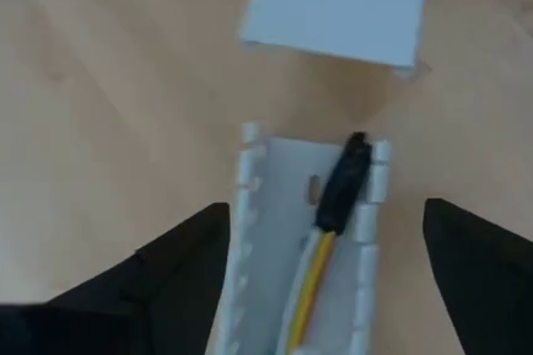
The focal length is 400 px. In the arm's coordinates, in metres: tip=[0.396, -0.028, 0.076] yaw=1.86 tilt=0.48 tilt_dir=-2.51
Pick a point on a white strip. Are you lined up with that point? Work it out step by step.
White strip: at (312, 245)
Where the gripper would land: (338, 210)
Offset right in the picture ≈ -0.012 m
Offset up in the picture ≈ -0.015 m
Picture right, in the arm's axes = (cos(yaw), sin(yaw)) = (cos(1.86), sin(1.86)) = (-0.285, 0.958)
Picture up, in the arm's axes = (-sin(yaw), cos(yaw)) = (-0.958, -0.285)
Move = offset right * picture right + offset up * picture up = -0.012 * (-0.285, 0.958) + (-0.015) * (-0.958, -0.285) = (0.018, -0.007) m
Target = tip + move = (0.396, -0.028) + (0.018, -0.007) = (0.414, -0.035) m
Length of the move = sqrt(0.018^2 + (-0.007)^2) = 0.019 m
Lined up (within 0.02 m)? 0.019 < 0.02, so yes
